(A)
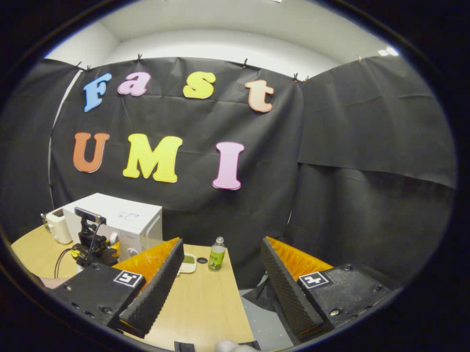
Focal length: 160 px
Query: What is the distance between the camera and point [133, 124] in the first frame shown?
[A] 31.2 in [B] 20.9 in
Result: A
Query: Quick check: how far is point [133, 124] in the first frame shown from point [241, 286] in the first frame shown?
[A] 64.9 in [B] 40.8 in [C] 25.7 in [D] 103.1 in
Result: A
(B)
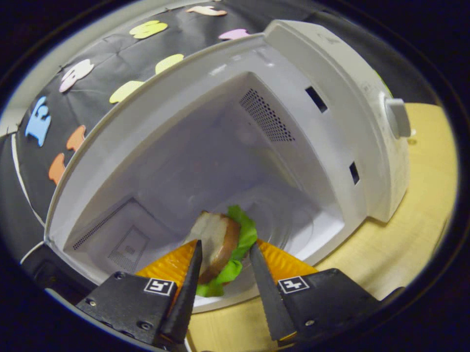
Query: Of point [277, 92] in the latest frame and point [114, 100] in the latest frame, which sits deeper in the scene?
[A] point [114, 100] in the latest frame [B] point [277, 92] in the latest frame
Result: A
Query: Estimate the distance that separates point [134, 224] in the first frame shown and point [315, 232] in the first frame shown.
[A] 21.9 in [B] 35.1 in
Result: B
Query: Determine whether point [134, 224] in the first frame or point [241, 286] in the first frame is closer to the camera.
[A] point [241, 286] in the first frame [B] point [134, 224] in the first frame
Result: B
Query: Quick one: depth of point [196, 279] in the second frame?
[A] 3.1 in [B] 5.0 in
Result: A
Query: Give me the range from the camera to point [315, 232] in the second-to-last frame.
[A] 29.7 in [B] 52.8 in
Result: A
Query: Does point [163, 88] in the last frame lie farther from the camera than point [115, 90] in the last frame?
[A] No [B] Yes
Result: A
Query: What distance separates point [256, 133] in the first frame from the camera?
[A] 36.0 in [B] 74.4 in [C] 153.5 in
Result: A
